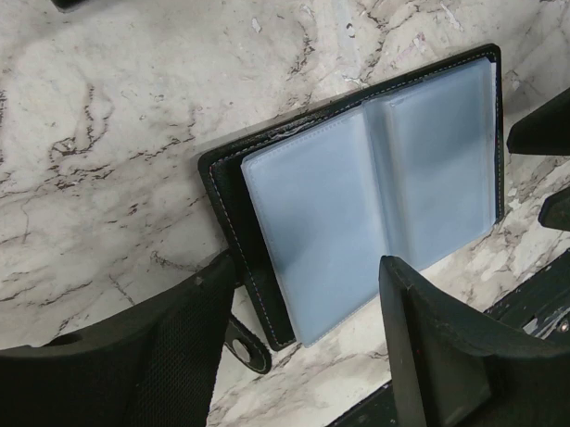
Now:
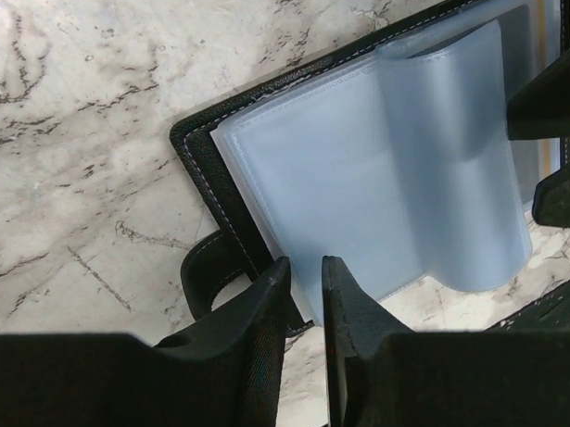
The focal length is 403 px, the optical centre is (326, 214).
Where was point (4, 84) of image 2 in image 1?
[73, 139]
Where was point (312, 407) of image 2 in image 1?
[306, 416]
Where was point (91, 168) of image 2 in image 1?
[135, 206]
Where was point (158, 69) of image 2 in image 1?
[195, 125]
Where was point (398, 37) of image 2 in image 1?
[378, 96]
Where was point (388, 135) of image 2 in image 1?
[373, 174]
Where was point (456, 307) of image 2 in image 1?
hidden
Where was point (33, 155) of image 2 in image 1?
[90, 196]
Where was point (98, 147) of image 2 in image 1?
[143, 189]
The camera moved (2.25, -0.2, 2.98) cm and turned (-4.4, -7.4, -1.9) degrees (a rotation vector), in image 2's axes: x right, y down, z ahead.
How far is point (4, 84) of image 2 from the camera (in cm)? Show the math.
Same point in image 1: (73, 139)
Lens distortion: small
Corrected for the turn = (73, 139) rotated by (4.4, 7.4, 1.9) degrees = (140, 106)
Shift in x = 140 - 4 = 136 px
Pixels from centre = 140 - 326 = -186 px
Depth = (focal length * move right - pixels from centre * move ahead) / shift = (403 * 2.25 - (-186) * 2.98) / 136 = (906.75 - (-554.28)) / 136 = 1461.03 / 136 = 10.7 cm
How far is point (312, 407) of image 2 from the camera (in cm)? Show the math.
Same point in image 1: (306, 416)
Lens distortion: small
Corrected for the turn = (306, 416) rotated by (4.4, 7.4, 1.9) degrees = (352, 379)
Shift in x = 352 - 312 = 40 px
Pixels from centre = 352 - 326 = 26 px
Depth = (focal length * move right - pixels from centre * move ahead) / shift = (403 * 2.25 - 26 * 2.98) / 40 = (906.75 - 77.48) / 40 = 829.27 / 40 = 20.7 cm
